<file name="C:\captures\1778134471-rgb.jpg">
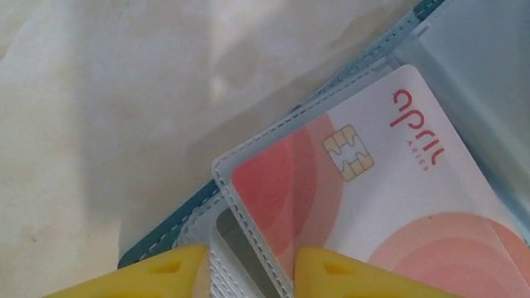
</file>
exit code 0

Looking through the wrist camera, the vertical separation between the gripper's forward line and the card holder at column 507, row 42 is 1.4in up.
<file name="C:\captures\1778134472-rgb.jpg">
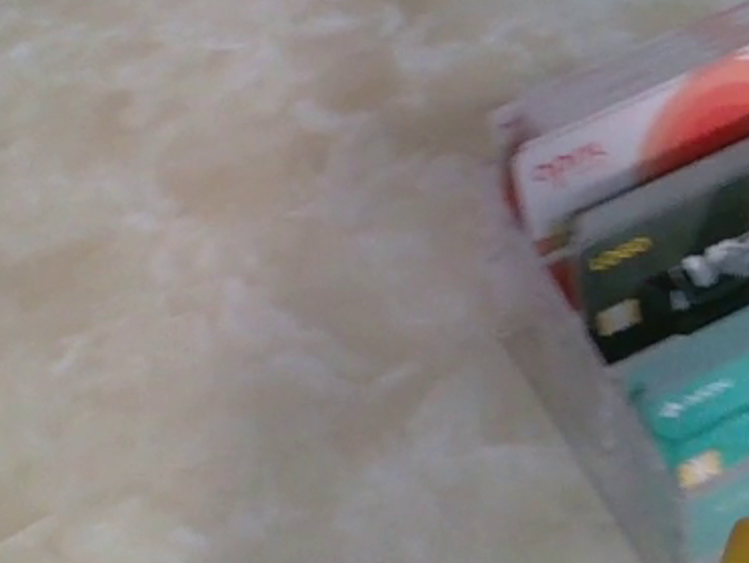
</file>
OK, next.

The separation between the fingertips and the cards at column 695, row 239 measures 6.1in.
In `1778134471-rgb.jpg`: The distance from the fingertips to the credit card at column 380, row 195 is 1.3in.
